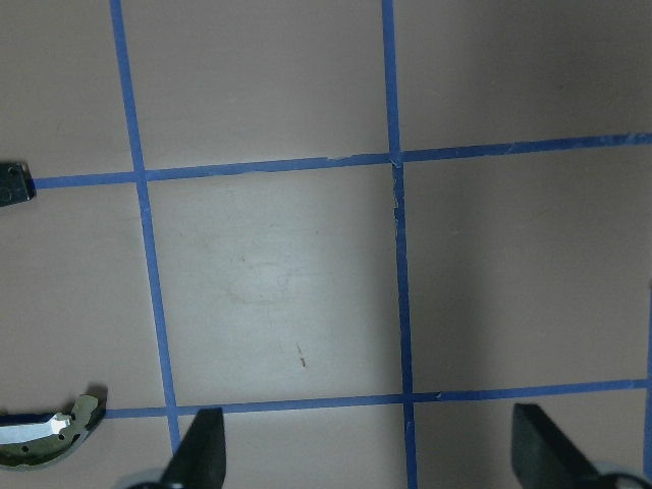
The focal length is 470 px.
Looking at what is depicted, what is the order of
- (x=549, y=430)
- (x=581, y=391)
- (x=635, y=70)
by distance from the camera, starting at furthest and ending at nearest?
(x=581, y=391), (x=635, y=70), (x=549, y=430)

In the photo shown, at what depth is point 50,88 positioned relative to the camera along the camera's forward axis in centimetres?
43.1

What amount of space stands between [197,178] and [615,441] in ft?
1.62

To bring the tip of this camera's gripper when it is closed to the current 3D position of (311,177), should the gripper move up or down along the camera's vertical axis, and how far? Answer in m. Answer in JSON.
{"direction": "up", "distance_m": 0.122}

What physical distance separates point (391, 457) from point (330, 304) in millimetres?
176

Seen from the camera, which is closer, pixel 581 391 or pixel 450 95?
pixel 450 95

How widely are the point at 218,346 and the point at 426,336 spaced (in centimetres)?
20.7

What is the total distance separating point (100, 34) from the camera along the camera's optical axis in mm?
422

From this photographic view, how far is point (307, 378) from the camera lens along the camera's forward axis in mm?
476

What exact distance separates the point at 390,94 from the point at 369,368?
264mm

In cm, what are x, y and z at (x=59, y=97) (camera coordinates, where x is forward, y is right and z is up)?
(43.2, -24.7, 13.7)

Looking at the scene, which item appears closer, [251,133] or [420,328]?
[251,133]

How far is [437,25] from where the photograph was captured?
41.5cm

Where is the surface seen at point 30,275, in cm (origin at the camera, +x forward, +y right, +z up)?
(46.2, -29.3, -2.9)

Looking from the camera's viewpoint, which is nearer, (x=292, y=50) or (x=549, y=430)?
(x=549, y=430)

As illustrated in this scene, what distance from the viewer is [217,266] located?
457 millimetres

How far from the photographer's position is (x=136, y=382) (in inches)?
18.90

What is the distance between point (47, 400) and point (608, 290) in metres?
0.57

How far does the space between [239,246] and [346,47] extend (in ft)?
0.68

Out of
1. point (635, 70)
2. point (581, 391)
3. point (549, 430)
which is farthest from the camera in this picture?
point (581, 391)

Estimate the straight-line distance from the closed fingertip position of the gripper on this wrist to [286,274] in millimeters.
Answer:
303

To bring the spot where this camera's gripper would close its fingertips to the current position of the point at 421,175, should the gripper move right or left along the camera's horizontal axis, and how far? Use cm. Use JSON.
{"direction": "right", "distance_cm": 7.3}

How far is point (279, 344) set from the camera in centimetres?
47.0

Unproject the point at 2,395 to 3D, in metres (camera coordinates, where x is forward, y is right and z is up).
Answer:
(0.486, -0.337, -0.154)

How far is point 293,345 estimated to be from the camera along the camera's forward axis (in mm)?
470

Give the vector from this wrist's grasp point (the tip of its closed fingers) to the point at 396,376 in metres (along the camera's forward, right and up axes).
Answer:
(0.313, 0.056, -0.073)

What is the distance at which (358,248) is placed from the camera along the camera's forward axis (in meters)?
0.45
